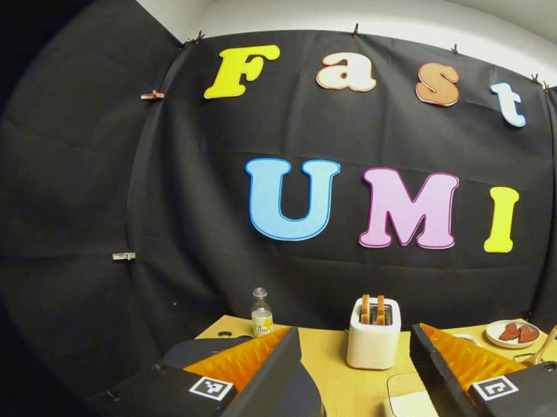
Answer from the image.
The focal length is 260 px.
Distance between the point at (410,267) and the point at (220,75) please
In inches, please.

46.5 in

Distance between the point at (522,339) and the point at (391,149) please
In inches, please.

35.1 in

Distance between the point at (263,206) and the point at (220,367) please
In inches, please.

31.4 in

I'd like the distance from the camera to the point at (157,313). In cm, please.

87.0 cm

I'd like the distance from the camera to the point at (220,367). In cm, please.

9.0 cm

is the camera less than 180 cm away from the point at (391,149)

yes

